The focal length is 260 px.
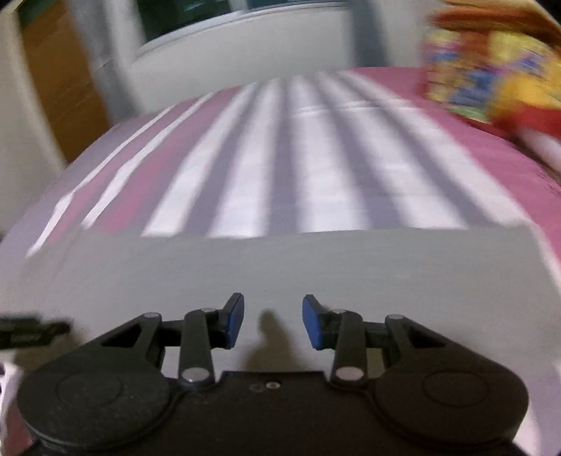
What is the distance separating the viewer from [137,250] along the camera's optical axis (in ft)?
0.94

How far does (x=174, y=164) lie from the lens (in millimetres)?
465

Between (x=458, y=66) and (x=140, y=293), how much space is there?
78.6 cm

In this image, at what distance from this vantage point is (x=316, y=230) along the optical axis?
257mm

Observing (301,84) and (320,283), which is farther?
(301,84)

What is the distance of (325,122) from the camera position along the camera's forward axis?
463 mm

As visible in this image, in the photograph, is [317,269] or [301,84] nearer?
[317,269]

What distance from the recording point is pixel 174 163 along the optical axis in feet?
1.54

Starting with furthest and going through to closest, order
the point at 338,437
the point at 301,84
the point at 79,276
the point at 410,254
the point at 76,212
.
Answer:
the point at 301,84
the point at 76,212
the point at 79,276
the point at 410,254
the point at 338,437

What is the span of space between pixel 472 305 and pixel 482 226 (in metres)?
0.10

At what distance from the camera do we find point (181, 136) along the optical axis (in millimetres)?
604

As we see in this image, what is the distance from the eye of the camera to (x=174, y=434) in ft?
0.12

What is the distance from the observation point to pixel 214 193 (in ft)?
1.16

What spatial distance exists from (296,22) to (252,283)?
6.427 feet

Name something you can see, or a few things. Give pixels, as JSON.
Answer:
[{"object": "dark bar", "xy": [32, 332]}]

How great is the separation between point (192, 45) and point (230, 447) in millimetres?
2125

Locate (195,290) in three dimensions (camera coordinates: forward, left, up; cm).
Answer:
(22.9, 7.4, -4.7)

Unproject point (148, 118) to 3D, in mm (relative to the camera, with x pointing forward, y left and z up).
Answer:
(1027, 604, 573)
